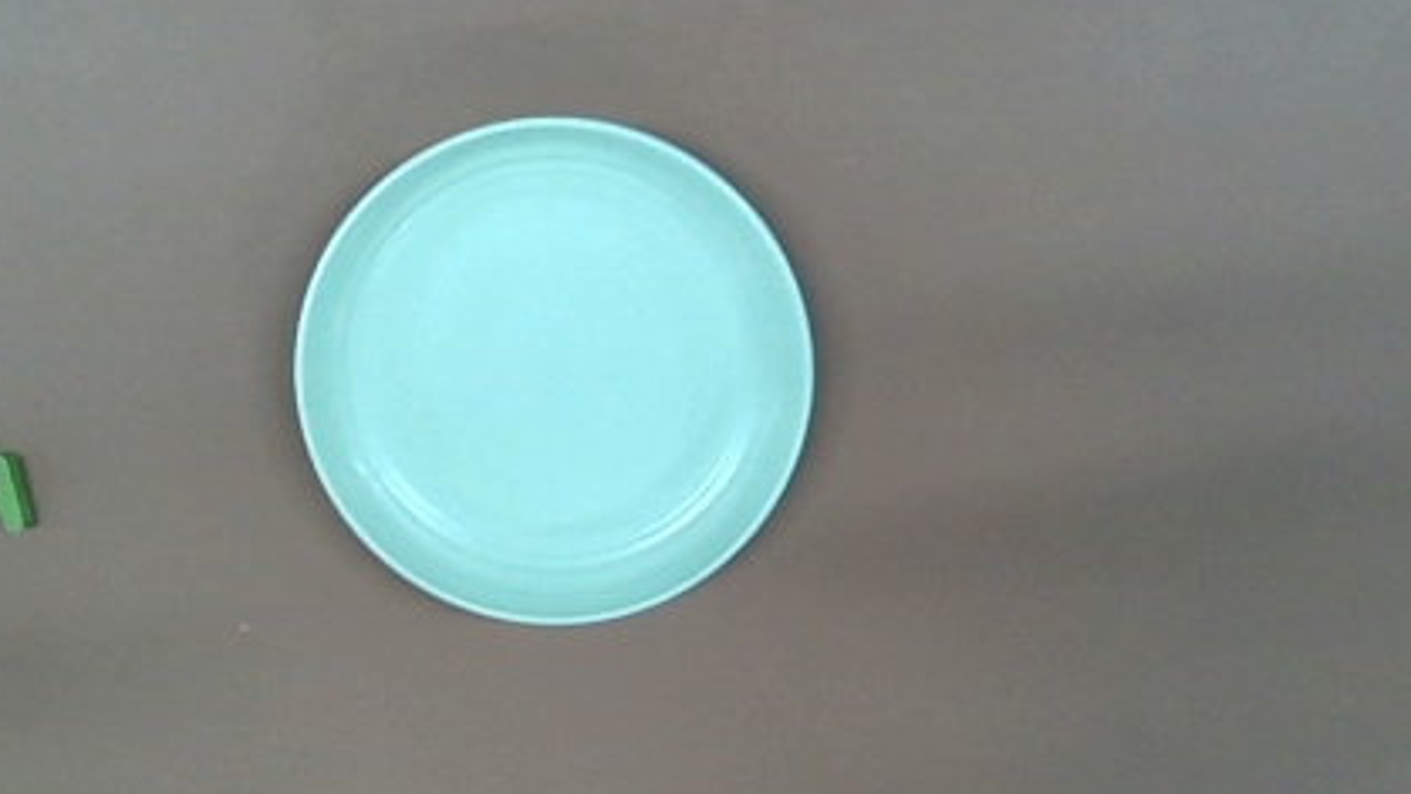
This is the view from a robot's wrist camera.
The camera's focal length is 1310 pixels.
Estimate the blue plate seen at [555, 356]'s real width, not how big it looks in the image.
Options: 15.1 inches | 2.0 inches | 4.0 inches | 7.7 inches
7.7 inches
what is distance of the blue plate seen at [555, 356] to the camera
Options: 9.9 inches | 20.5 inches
20.5 inches
